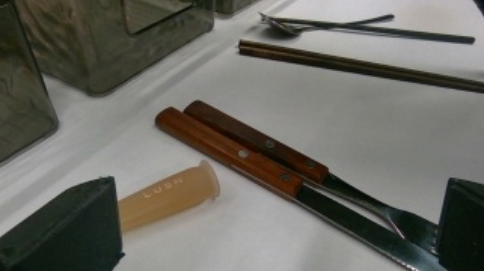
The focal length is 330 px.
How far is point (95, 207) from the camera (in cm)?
7.5
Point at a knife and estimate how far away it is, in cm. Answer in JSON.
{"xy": [278, 178], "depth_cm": 17.9}
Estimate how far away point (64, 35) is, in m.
0.198
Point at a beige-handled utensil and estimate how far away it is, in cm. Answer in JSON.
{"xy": [192, 185], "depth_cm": 16.4}
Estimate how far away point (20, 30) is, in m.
0.155
